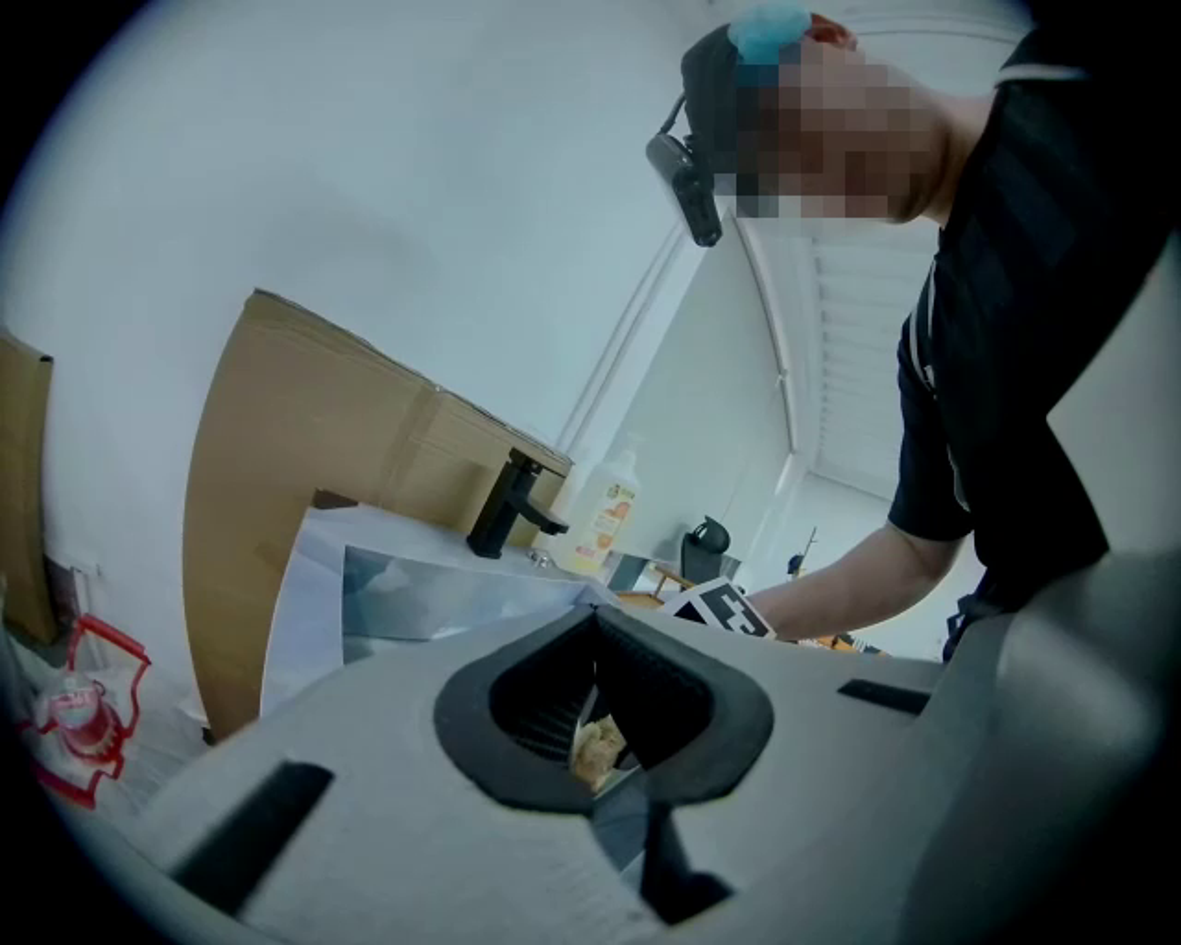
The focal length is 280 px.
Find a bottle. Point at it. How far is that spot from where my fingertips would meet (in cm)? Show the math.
Where the fingertips would meet: at (608, 596), depth ≈ 11.0 cm
Bottle: at (604, 502), depth ≈ 51.5 cm
Forward = object depth - fingertip depth = 51.5 - 11.0 = 40.5 cm
Right of the fingertips ≈ 1.9 cm
Down from the fingertips ≈ 1.1 cm
Total distance = sqrt(forward^2 + right^2 + down^2) = sqrt(40.5^2 + 1.9^2 + 1.1^2) = 40.6 cm
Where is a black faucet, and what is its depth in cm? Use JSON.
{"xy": [510, 501], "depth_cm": 38.1}
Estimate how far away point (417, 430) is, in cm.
37.8
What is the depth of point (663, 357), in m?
1.036
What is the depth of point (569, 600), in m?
0.491
